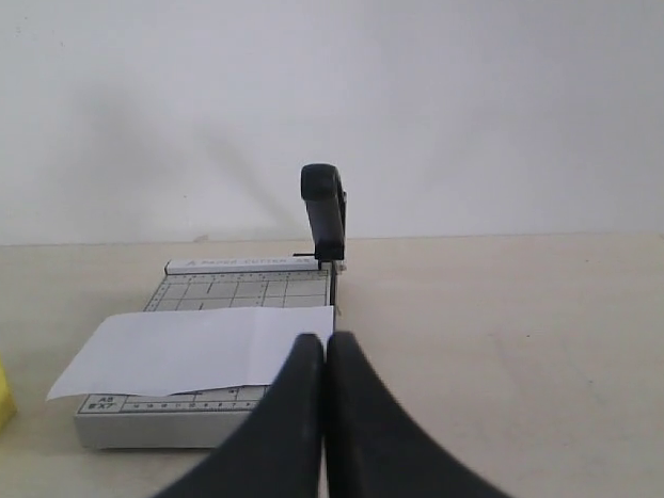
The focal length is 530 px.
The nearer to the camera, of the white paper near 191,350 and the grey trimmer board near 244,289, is the white paper.
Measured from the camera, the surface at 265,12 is 57.5 cm away.
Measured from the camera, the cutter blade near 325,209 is 27.7 cm away.
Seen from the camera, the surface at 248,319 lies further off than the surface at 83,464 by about 8.5 cm.
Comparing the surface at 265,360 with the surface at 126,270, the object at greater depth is the surface at 126,270.
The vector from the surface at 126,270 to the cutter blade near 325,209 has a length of 45.6 cm.
